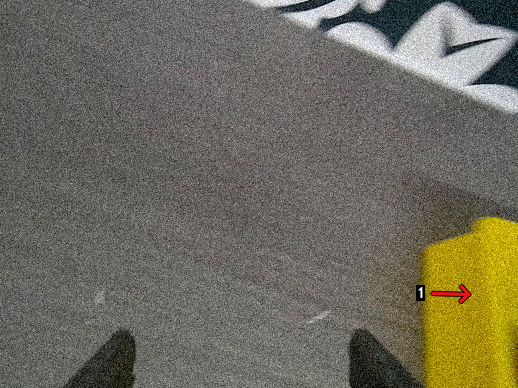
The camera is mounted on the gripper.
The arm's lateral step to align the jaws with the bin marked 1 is 210 mm to the right.
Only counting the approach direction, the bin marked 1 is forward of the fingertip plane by 126 mm.
